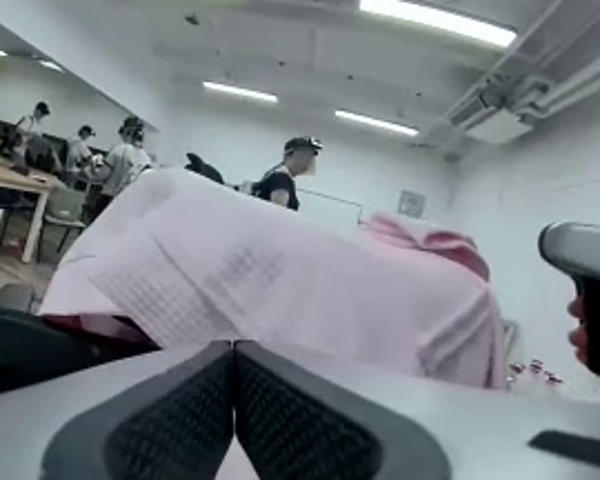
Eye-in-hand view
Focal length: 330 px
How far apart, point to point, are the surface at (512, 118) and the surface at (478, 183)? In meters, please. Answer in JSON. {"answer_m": 1.66}
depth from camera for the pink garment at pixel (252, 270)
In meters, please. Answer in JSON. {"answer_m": 0.15}
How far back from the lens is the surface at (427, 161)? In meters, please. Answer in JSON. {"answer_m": 5.56}
